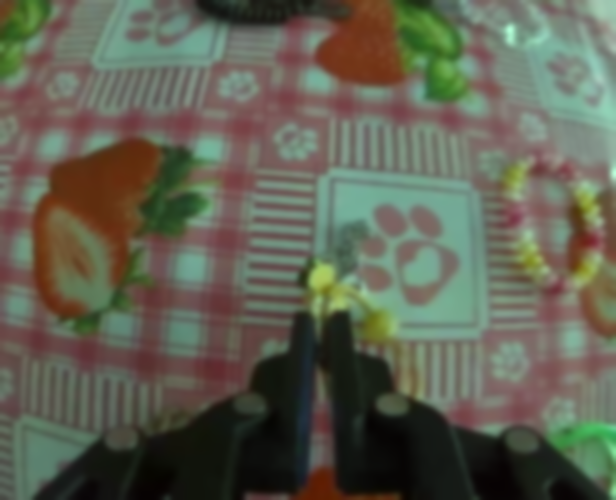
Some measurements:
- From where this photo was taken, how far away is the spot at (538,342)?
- From where the picture was taken, the spot at (538,342) is about 16.4 cm away.
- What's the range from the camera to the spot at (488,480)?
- The spot at (488,480) lies at roughly 6.6 cm from the camera.
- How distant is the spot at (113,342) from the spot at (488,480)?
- Measured point to point, the spot at (488,480) and the spot at (113,342) are 14.2 cm apart.
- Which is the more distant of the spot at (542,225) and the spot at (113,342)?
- Looking at the spot at (542,225) and the spot at (113,342), the one further back is the spot at (542,225).
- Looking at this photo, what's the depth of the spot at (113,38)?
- The estimated depth of the spot at (113,38) from the camera is 18.9 cm.
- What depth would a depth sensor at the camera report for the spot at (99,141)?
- The camera is separated from the spot at (99,141) by 17.2 cm.
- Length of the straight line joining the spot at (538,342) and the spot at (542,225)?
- Between the spot at (538,342) and the spot at (542,225), the distance is 5.8 cm.
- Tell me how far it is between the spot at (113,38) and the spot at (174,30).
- Measured in 3D, the distance from the spot at (113,38) to the spot at (174,30) is 3.6 cm.
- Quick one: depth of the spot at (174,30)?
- The spot at (174,30) is at a depth of 19.2 cm.
